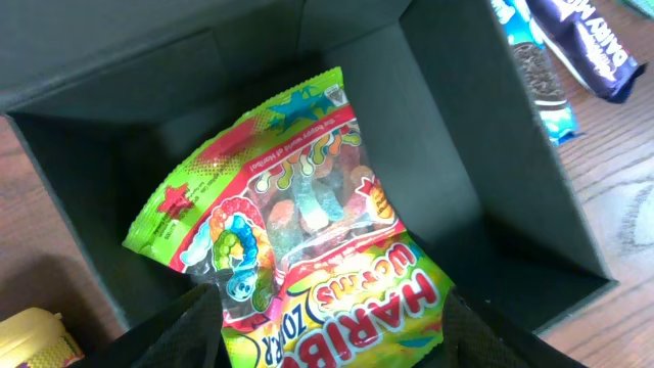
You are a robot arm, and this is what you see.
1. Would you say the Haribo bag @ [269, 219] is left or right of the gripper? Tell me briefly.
With the gripper as reference, the Haribo bag @ [269, 219] sits to the left.
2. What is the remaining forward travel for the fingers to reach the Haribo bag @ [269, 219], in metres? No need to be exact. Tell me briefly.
The approach-axis offset between the TCP and the Haribo bag @ [269, 219] is 0.08 metres.
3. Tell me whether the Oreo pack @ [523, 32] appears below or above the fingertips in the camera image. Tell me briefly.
In the camera image, the Oreo pack @ [523, 32] is above the fingertips.
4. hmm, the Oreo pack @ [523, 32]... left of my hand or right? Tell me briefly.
To grasp the Oreo pack @ [523, 32], the jaws have to slide right.
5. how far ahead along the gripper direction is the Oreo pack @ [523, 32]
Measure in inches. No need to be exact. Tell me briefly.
Looking down the gripper's axis, the fingertips are behind the Oreo pack @ [523, 32] by 6 inches.
